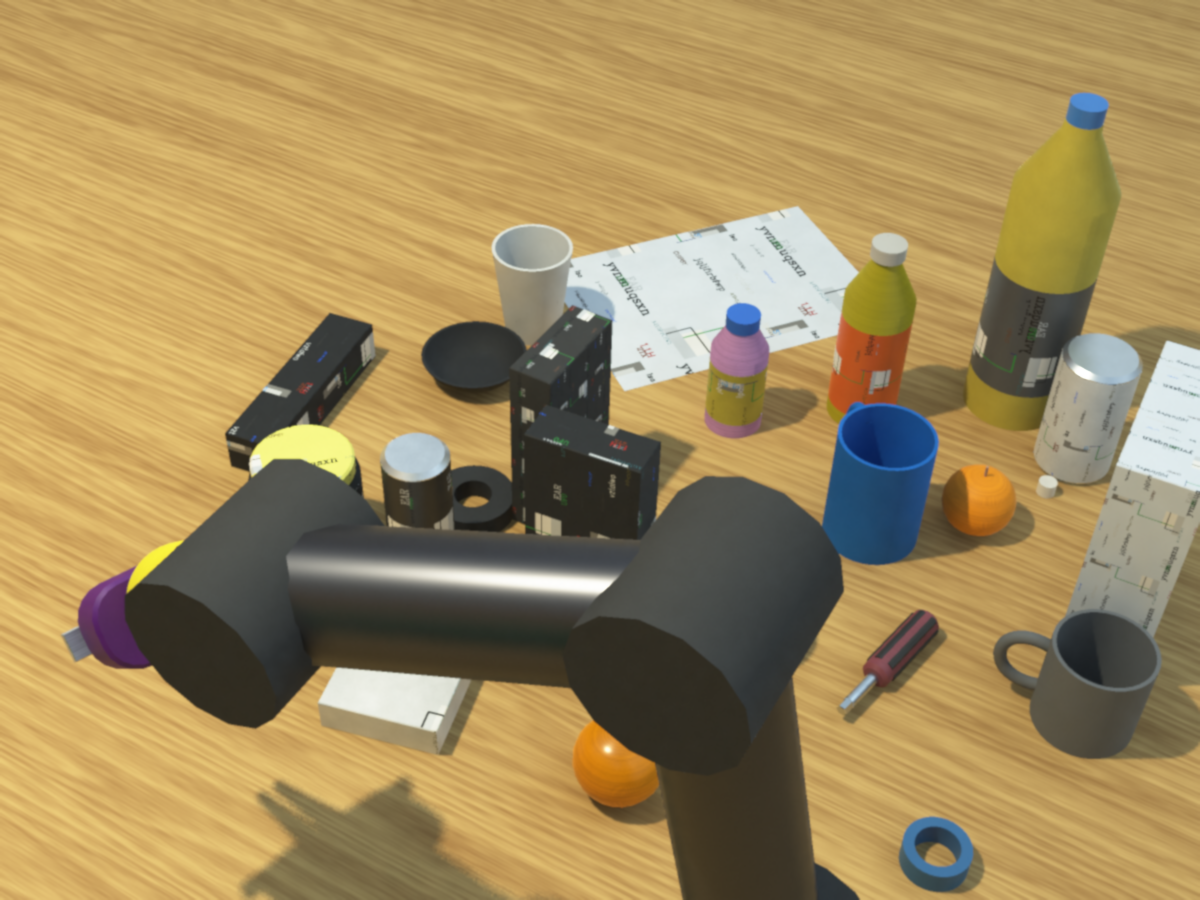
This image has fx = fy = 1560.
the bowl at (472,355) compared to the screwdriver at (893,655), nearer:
The screwdriver.
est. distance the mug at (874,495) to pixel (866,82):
0.80m.
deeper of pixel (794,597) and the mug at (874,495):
The mug at (874,495).
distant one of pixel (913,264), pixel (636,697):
Pixel (913,264).
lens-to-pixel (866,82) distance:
1.87m.
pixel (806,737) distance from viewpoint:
1.15m.
